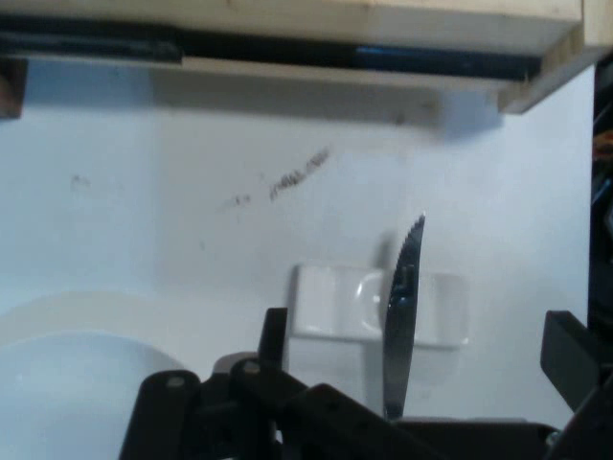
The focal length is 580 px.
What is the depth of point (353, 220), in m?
0.363
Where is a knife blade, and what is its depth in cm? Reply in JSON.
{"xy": [402, 306], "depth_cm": 33.5}
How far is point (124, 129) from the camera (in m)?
0.361
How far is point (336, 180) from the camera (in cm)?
36.5
